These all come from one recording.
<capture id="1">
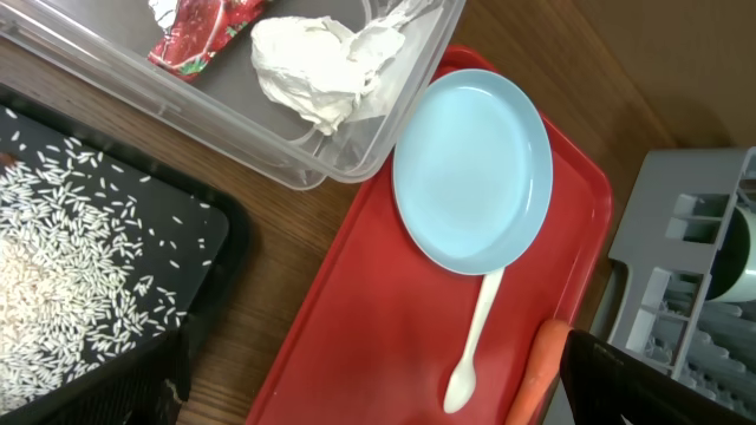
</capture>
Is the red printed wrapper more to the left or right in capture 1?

left

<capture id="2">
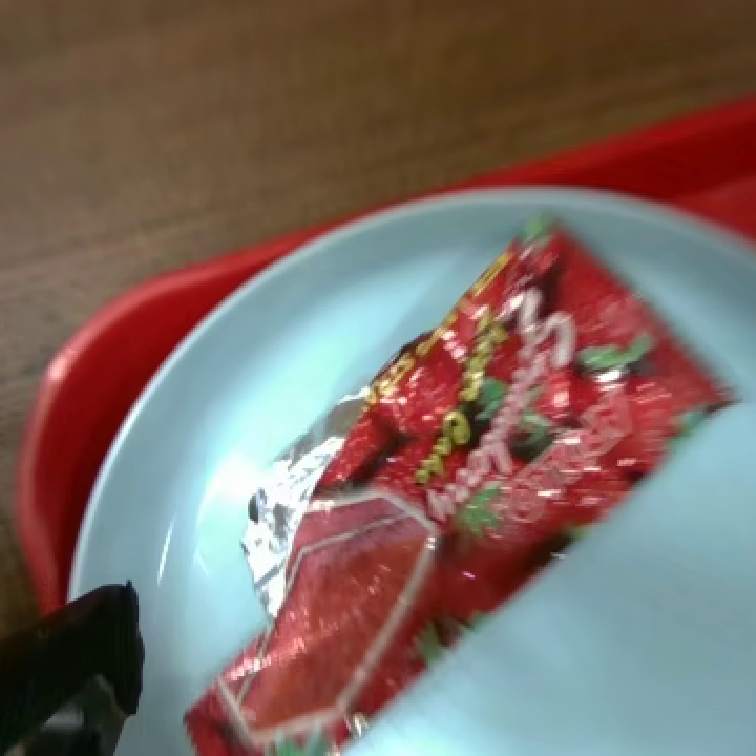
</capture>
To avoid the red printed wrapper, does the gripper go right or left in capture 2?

left

